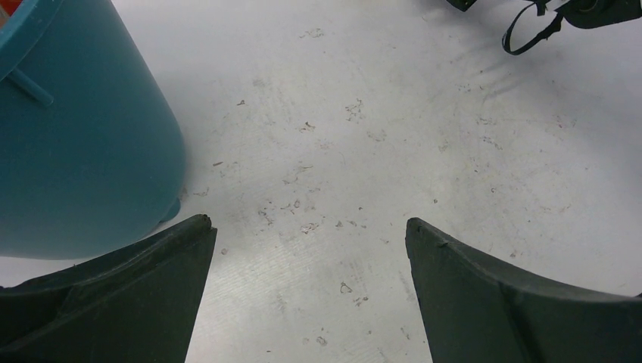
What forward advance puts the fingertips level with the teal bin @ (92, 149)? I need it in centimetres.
About 7.0 centimetres.
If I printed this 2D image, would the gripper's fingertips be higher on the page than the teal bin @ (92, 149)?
No.
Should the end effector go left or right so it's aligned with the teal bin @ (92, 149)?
That's left.
